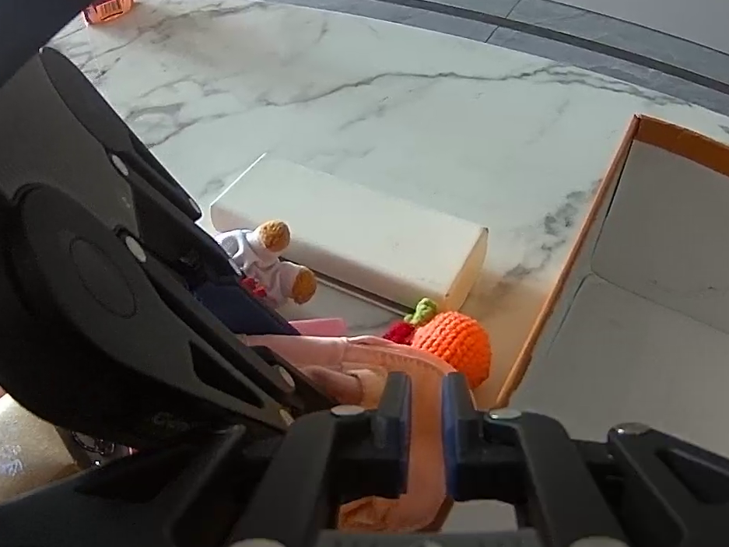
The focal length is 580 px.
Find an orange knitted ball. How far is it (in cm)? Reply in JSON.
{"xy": [454, 335], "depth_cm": 25.5}
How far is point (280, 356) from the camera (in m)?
0.178
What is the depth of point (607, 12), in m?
1.501
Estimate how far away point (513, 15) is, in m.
1.475
